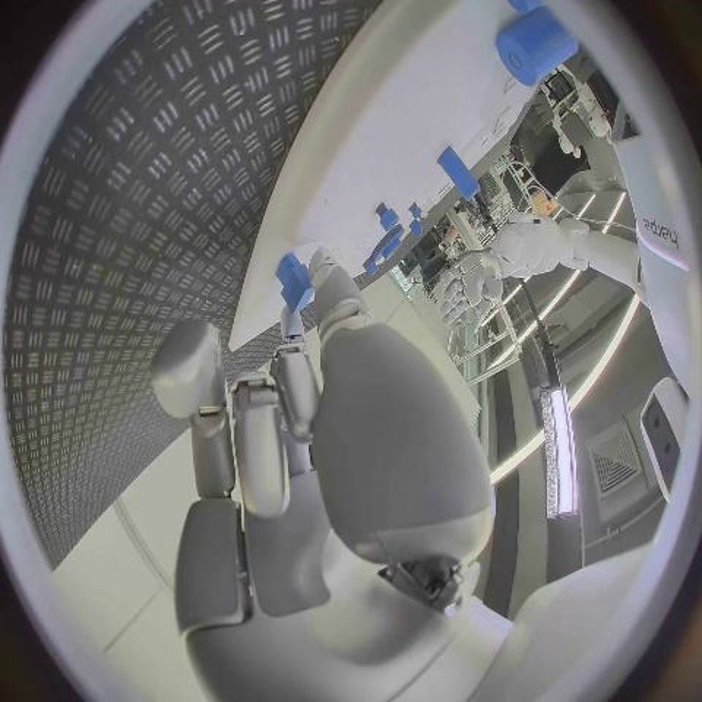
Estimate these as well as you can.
What's the range from the camera to point 234,218, in centimetres?
7.2

How far back from the lens is point 454,176, in centimetres?
12.1

Along the viewing direction, how far away is point 275,180, in centimetres?
7.3

Report the depth value at point 215,218. Give it in centimetres.
6.4

How far does the camera sit from point 231,315, in centimetres?
13.3

